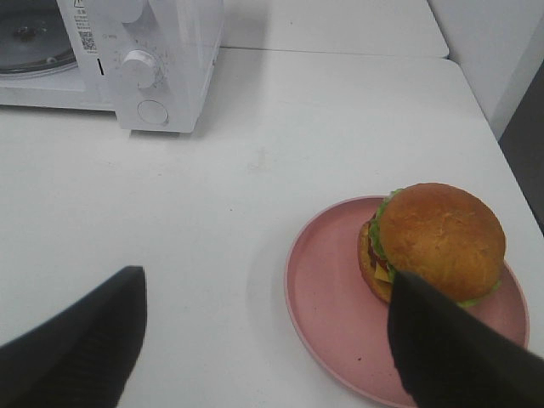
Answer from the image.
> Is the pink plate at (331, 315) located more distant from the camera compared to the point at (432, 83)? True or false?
false
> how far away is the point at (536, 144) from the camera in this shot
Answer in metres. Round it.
0.54 metres or so.
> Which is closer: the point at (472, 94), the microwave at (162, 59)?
The microwave at (162, 59).
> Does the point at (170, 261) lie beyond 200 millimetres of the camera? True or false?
true
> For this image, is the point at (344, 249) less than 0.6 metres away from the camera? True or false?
true
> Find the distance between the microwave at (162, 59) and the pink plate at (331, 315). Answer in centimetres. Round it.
That's roughly 31 centimetres.
